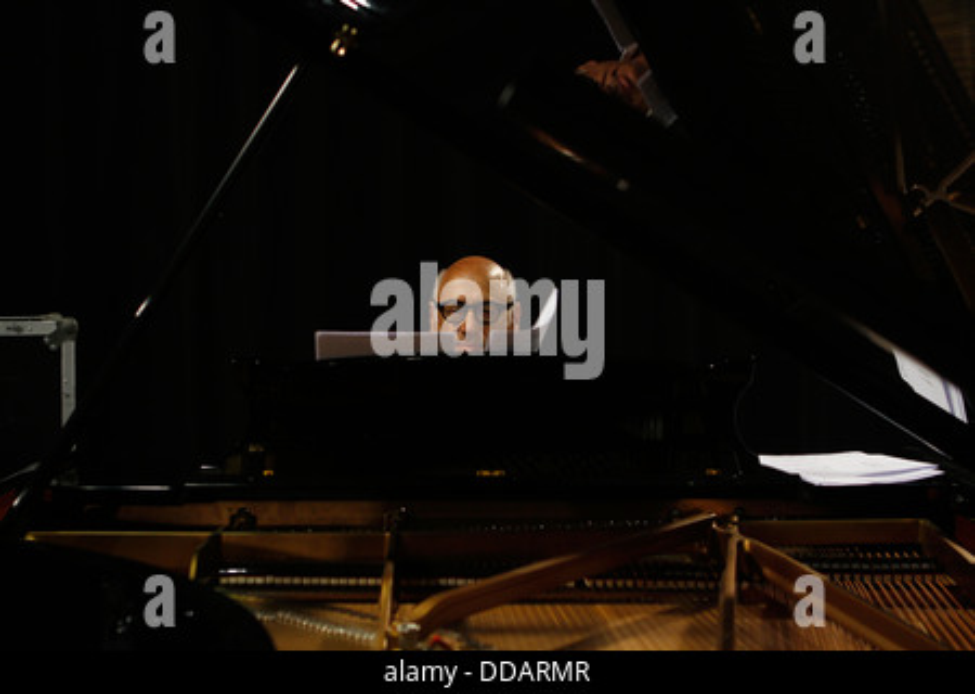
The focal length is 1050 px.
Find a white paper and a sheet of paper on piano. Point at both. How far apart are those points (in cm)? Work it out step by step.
White paper: at (852, 467), depth ≈ 168.7 cm
Sheet of paper on piano: at (421, 339), depth ≈ 207.9 cm
Gap in the image plane ≈ 74.6 cm
Depth gap = 207.9 - 168.7 = 39.2 cm
Total distance = sqrt(gap in the image plane^2 + depth gap^2) = sqrt(74.6^2 + 39.2^2) = 84.3 cm
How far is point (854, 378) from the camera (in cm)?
133.2
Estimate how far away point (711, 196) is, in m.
1.279
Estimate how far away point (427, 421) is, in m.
1.635
